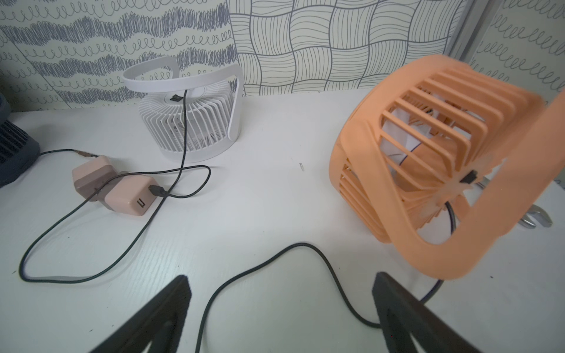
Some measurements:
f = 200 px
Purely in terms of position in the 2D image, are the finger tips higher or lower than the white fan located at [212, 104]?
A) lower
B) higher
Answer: A
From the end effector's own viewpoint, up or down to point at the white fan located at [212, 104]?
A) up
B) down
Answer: A
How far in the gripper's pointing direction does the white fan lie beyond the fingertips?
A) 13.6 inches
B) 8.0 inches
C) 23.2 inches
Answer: B
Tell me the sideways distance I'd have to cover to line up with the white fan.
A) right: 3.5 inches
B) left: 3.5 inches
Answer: B
